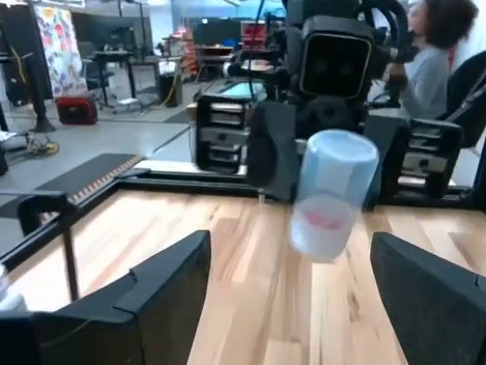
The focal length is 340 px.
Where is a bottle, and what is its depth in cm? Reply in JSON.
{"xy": [340, 161], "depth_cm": 15.3}
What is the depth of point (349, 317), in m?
0.39
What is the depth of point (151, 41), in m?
4.90
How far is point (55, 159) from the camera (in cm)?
330.3
